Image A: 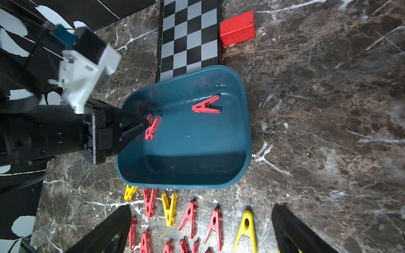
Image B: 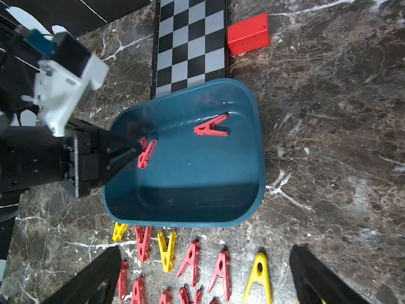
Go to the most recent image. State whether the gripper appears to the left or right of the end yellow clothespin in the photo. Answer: right
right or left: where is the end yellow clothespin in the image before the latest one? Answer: left
